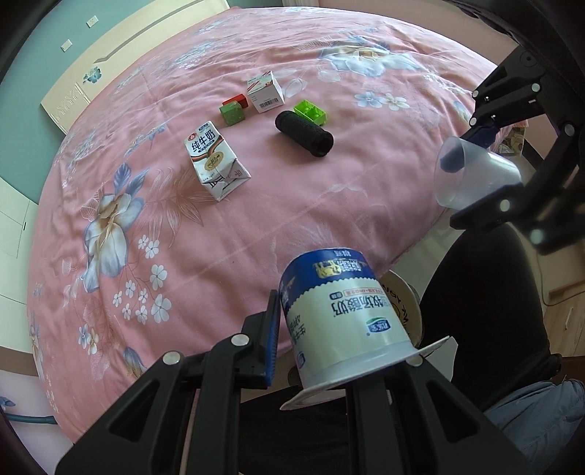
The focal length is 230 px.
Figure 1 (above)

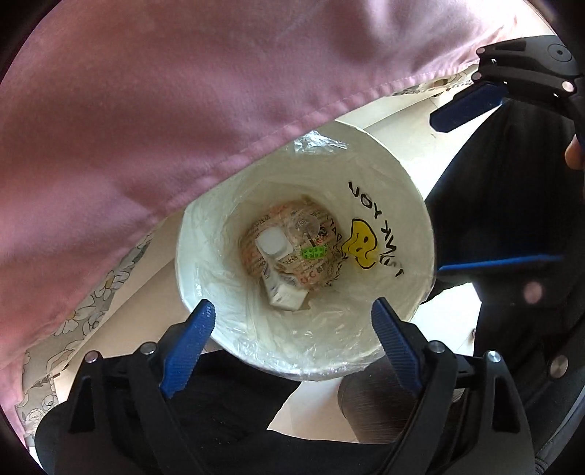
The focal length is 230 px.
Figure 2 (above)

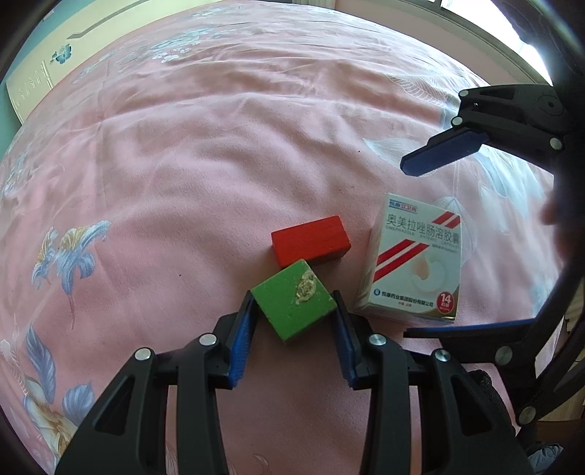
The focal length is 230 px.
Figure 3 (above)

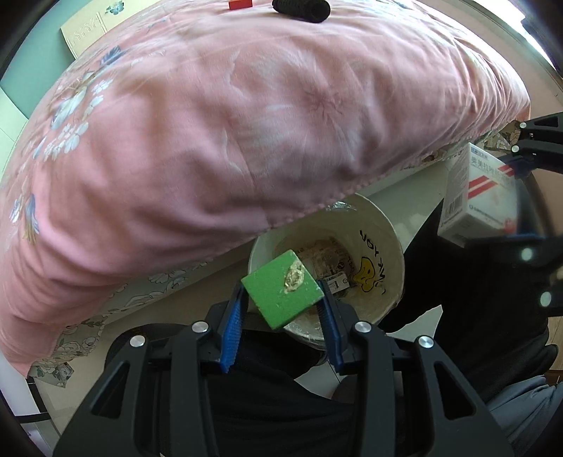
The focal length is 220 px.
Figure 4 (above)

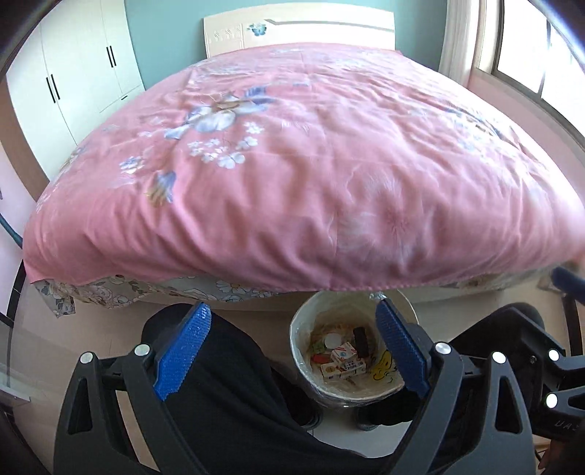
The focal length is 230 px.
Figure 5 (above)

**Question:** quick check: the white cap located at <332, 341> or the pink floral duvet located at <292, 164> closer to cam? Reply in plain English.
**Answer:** The pink floral duvet is closer.

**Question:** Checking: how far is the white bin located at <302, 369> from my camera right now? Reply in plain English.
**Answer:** I'd estimate 13.5 in.

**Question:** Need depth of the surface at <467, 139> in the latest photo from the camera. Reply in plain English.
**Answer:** Looks like 11.7 in.

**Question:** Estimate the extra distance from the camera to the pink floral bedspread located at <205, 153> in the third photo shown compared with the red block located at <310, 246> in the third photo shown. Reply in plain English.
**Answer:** Roughly 1.4 in.

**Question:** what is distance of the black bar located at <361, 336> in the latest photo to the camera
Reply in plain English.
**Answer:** Estimated at 21.9 in.

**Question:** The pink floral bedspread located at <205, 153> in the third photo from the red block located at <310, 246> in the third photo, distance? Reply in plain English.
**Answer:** Around 4.3 in.

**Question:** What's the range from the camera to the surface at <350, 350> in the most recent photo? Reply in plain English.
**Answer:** Depth: 21.4 in.

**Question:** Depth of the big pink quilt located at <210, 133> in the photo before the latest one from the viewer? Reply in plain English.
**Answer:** The big pink quilt located at <210, 133> in the photo before the latest one sits about 4.7 in away.

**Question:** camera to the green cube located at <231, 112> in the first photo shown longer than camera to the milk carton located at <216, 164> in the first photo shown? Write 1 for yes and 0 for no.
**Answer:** 1

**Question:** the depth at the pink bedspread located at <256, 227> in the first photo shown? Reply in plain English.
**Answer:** About 8.7 in from the camera.

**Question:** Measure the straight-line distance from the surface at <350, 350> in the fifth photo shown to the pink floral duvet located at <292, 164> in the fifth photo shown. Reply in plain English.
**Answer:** About 19.9 in.

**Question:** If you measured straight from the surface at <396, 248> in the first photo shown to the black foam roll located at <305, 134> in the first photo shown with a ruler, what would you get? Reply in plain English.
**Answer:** They're about 7.0 in apart.

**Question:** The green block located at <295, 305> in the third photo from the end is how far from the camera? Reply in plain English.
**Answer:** Roughly 3.8 in from the viewpoint.

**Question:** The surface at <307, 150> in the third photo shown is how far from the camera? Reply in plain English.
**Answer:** 6.2 in or so.

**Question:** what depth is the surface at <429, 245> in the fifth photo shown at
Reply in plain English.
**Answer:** Maybe 9.6 in.

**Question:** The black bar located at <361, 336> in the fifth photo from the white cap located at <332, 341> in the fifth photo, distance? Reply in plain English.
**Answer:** ~3.2 in

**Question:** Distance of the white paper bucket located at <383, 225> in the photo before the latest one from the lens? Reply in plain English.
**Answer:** Roughly 13.6 in.

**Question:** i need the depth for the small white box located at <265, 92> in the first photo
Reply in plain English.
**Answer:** It's about 10.8 in away.

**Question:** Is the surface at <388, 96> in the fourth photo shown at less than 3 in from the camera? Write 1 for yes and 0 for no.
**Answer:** 0

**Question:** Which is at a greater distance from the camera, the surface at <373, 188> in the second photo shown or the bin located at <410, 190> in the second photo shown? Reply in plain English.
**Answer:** The surface at <373, 188> in the second photo shown is further.

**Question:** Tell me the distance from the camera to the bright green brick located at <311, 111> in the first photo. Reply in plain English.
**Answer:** Depth: 10.1 in.

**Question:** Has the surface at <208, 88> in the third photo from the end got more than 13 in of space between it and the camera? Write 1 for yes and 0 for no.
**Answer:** 0

